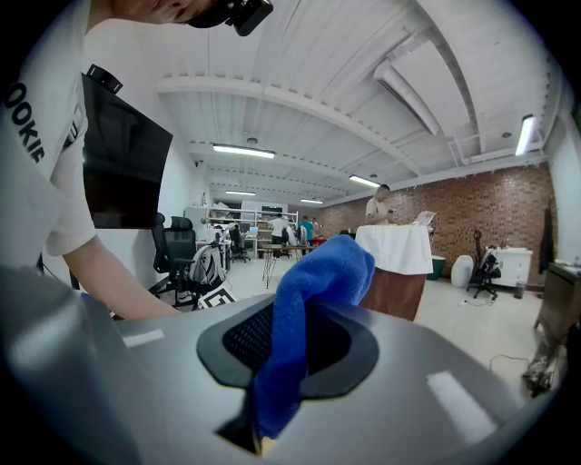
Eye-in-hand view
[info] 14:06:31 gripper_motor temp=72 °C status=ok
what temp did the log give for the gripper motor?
72 °c
I need to know which of the spot at 390,182 and the cloth at 313,291 is farther from the camera. Answer in a sentence.
As for the spot at 390,182 and the cloth at 313,291, the farther away is the spot at 390,182.
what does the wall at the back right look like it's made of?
it looks like it's made of brown brick.
How much further from the lens than the spot at 205,116 is the spot at 278,151? Answer in a sentence.
Relative to the spot at 205,116, the spot at 278,151 is further back by 127 centimeters.
Between the spot at 390,182 and the spot at 231,210, how far is it? Answer in a sentence.
The actual distance between the spot at 231,210 and the spot at 390,182 is close to 540 centimeters.
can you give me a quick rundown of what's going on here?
it's a wide fisheye view of a bright, open workspace with a white ceiling and strip lights. someone in a white t-shirt is standing close on the left, and there are other people, desks and office chairs further back. something blue and soft is right in front of the camera.
